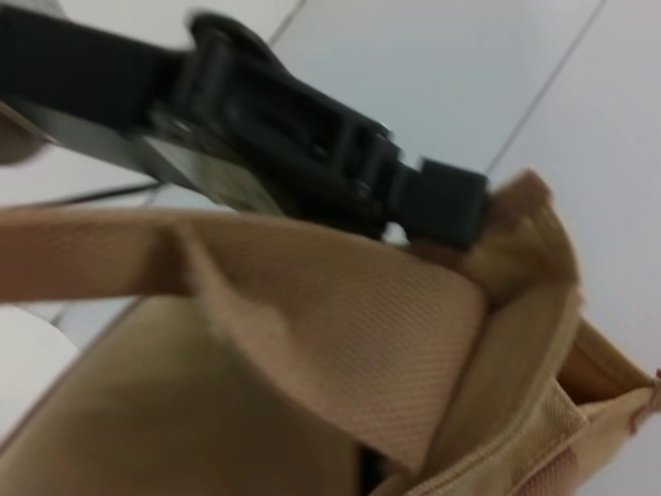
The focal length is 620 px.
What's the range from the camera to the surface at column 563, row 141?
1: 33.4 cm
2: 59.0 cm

2

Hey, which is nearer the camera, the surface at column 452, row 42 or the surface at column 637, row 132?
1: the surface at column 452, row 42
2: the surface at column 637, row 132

2

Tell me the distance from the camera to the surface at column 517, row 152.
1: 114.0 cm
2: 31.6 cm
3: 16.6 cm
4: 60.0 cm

4

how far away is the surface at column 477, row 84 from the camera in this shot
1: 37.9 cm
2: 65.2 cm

2

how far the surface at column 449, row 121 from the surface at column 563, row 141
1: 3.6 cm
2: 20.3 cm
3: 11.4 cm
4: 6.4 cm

3

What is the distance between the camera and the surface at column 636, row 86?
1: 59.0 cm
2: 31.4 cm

1

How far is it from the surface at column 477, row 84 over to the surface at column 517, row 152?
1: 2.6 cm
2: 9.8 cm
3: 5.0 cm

2

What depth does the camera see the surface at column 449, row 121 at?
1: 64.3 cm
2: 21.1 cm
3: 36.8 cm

1

